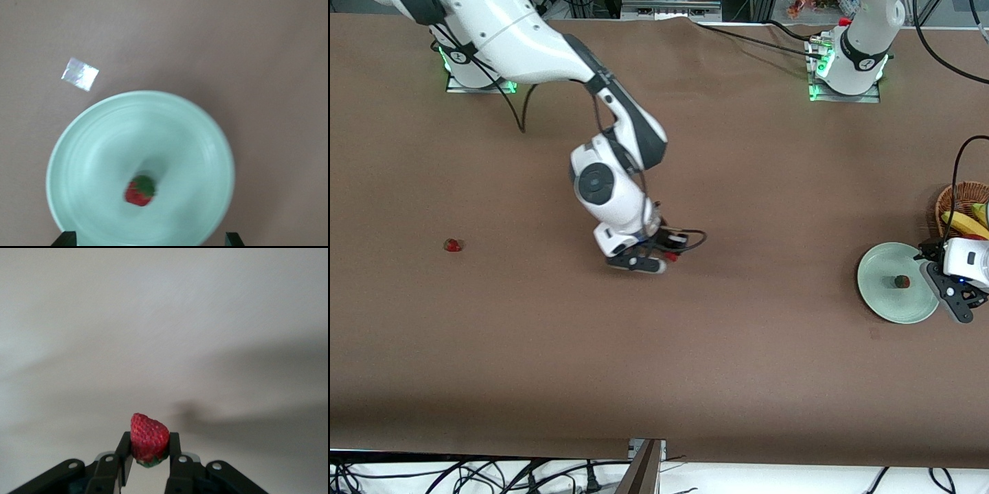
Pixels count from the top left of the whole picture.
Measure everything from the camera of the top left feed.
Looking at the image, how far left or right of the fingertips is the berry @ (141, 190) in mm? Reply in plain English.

Around 17 millimeters to the left.

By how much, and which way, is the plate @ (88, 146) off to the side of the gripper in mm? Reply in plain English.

My estimate is 74 millimeters to the left.

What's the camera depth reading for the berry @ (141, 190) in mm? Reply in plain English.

About 262 millimeters from the camera.

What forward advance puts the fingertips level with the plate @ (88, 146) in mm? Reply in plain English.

Approx. 107 millimeters.

